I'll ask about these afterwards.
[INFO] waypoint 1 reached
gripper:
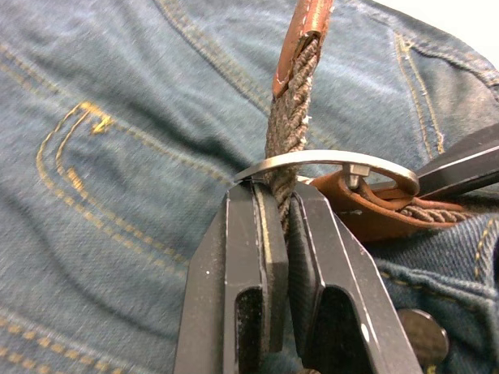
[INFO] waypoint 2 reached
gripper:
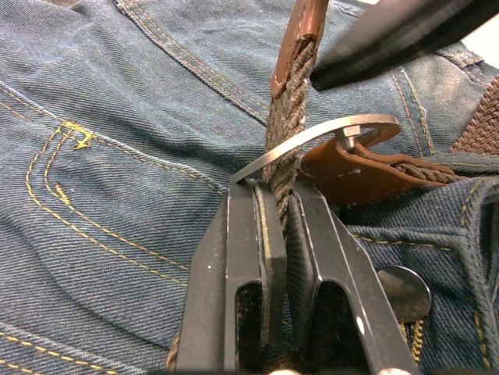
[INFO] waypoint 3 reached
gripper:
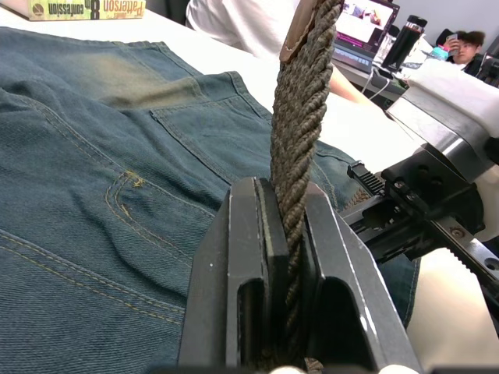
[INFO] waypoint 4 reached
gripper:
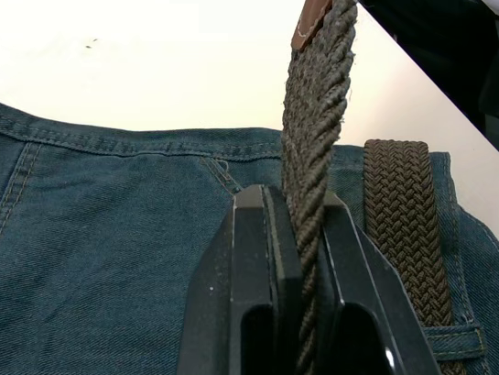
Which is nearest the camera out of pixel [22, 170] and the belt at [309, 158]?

belt at [309, 158]

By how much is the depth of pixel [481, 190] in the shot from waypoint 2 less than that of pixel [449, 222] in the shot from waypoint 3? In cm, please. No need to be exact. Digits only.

7

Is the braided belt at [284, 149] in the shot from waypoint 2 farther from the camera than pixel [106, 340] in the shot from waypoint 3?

No.

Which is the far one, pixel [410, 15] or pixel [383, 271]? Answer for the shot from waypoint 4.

pixel [410, 15]

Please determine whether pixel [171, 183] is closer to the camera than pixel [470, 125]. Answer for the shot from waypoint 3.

No.

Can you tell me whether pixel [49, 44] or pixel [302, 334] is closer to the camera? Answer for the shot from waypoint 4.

pixel [302, 334]

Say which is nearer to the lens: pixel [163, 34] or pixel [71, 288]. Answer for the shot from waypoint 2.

pixel [71, 288]

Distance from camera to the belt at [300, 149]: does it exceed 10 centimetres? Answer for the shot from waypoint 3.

No.

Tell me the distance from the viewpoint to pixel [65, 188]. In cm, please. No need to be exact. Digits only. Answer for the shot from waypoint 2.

12

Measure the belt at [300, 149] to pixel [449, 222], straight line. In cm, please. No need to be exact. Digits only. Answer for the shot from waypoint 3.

12

